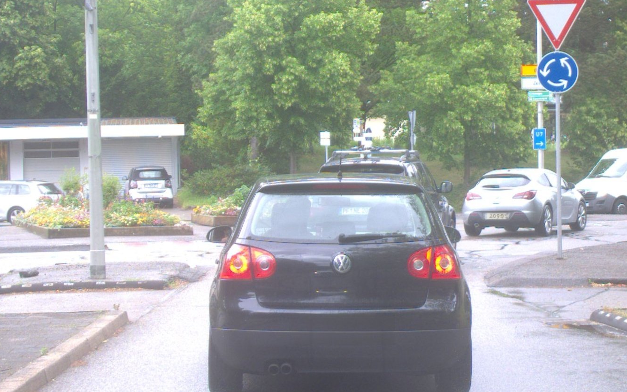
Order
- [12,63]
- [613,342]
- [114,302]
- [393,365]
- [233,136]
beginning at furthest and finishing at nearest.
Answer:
[12,63] → [233,136] → [114,302] → [613,342] → [393,365]

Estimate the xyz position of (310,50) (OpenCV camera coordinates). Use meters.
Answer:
(-0.10, -5.16, 57.40)

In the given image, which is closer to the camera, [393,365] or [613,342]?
[393,365]

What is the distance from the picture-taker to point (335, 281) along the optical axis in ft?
32.2

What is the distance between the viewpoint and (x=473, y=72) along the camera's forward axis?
204 ft

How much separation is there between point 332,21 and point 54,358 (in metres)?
45.4

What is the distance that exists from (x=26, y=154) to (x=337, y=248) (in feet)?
189

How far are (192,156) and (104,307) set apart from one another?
49.8 metres

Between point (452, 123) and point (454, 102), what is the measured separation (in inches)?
30.9

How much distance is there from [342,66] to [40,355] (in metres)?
44.9

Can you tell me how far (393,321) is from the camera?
9.75 meters

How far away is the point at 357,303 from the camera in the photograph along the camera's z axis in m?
9.79

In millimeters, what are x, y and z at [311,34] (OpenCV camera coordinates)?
(-71, -5675, 57093)

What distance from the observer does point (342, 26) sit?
56.6 metres

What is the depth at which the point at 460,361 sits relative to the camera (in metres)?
9.85

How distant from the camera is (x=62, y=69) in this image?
78.7m

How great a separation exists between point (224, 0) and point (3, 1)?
14463 millimetres

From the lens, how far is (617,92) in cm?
6579

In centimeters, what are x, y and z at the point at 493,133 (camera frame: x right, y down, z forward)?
(697, -240, 6212)

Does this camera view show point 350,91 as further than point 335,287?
Yes

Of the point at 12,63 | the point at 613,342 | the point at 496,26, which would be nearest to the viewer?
the point at 613,342

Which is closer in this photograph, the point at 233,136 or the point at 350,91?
the point at 350,91

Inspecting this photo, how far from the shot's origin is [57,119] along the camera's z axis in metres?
72.6
